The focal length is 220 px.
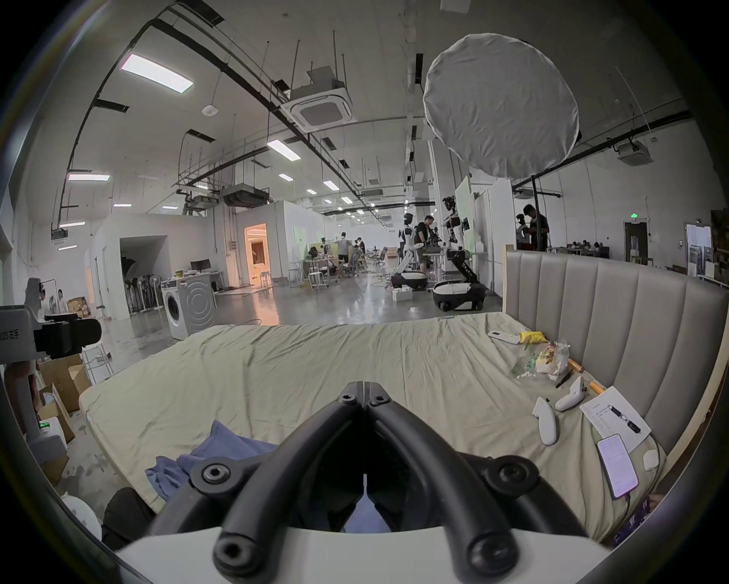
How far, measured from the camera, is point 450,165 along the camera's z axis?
518.0cm

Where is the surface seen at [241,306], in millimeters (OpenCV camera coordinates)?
(-2759, 315, 4325)

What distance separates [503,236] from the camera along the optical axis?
8.376ft

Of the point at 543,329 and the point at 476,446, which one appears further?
the point at 543,329

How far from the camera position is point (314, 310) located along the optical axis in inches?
142.36

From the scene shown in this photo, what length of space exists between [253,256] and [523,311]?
822.2 centimetres

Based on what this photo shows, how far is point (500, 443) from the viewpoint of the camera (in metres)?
0.317

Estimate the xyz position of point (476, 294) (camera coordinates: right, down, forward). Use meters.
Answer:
(1.435, 0.029, 2.528)

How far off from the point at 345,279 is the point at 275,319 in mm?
3438

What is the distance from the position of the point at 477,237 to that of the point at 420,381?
3684mm

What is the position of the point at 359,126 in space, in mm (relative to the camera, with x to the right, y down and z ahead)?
(-175, -5335, 5623)

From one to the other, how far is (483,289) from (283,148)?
4.762 metres

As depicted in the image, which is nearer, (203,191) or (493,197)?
(493,197)

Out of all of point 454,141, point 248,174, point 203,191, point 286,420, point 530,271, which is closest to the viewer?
point 286,420

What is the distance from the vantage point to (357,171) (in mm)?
7535

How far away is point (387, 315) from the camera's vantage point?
297.3 centimetres

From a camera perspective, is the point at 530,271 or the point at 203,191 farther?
the point at 203,191

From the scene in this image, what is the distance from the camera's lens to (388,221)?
23.667ft

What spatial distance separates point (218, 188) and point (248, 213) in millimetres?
1590

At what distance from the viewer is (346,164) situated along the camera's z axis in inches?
294.44

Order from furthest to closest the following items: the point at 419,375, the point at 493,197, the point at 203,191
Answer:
the point at 203,191 > the point at 493,197 > the point at 419,375

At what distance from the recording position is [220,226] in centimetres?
642.6

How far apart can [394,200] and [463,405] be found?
791.3cm
